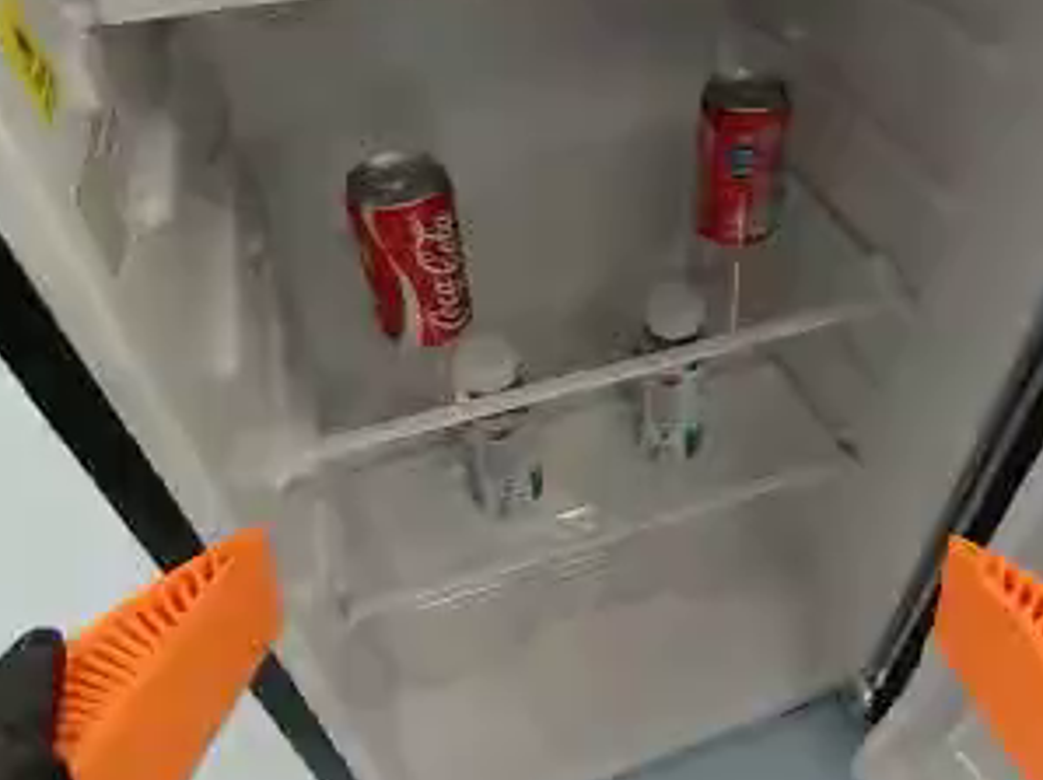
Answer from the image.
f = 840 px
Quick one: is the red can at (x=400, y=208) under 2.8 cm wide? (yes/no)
no
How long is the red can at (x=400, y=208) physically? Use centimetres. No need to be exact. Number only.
11
